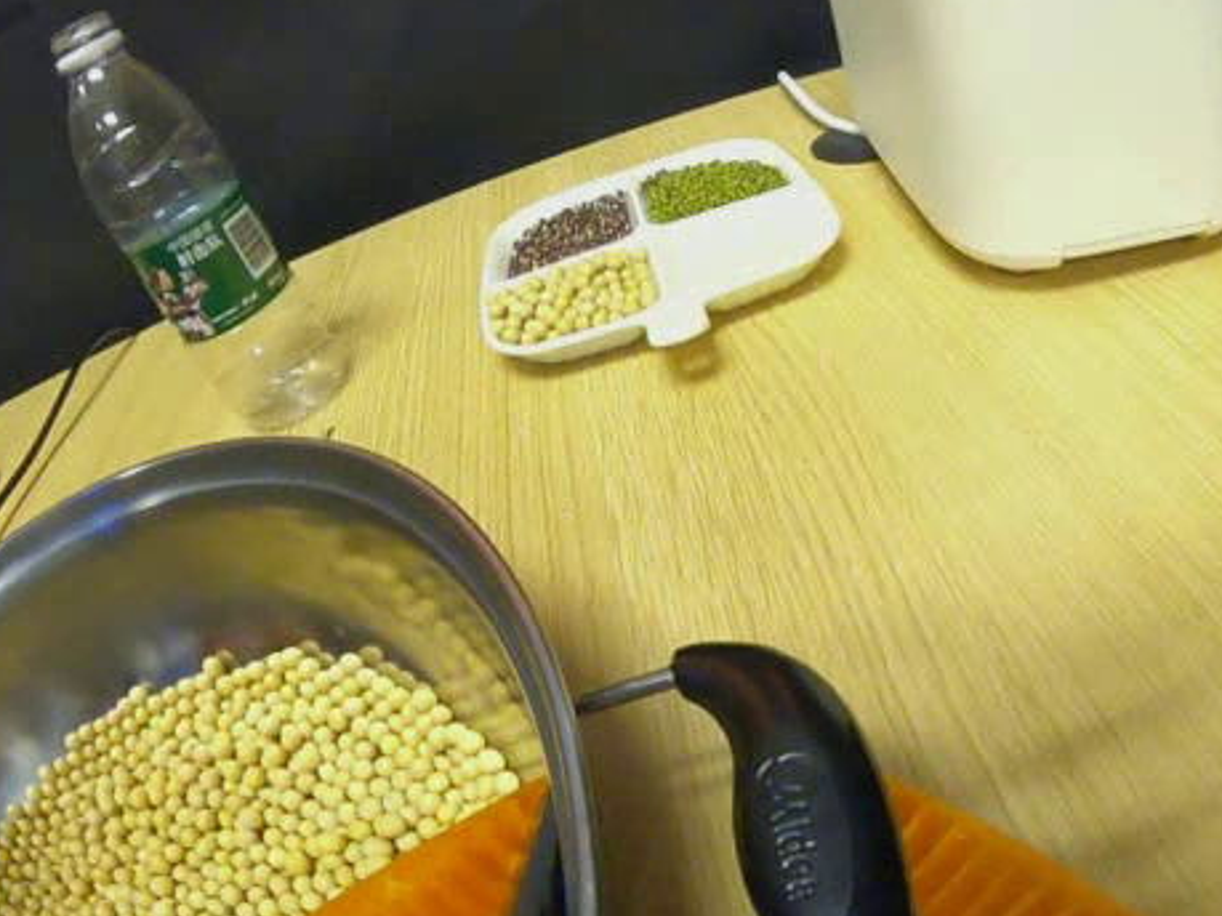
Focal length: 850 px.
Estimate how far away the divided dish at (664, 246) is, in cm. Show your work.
Real size ≈ 15.3 cm
Opposite edges: (479, 313), (831, 198)
Apparent size = √((831 - 479)² + (313 - 198)²) = 370 px
Distance = focal length × real size / apparent size = 850 × 15.3 / 370 = 35.1 cm
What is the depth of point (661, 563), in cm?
22.5
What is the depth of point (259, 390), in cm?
34.1
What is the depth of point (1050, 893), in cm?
8.8
